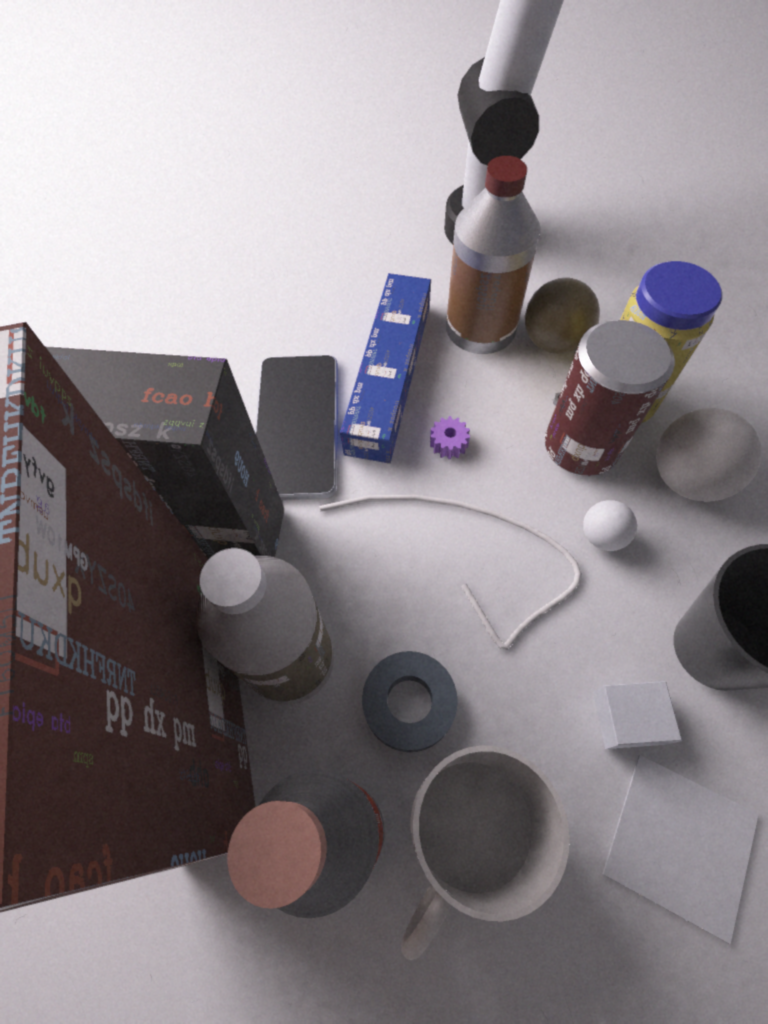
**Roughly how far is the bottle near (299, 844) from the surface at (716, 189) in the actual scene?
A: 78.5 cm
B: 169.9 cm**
A: 78.5 cm

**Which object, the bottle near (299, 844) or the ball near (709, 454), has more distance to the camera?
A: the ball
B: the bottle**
A: the ball

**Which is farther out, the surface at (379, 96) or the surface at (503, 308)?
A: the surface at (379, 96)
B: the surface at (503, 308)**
A: the surface at (379, 96)

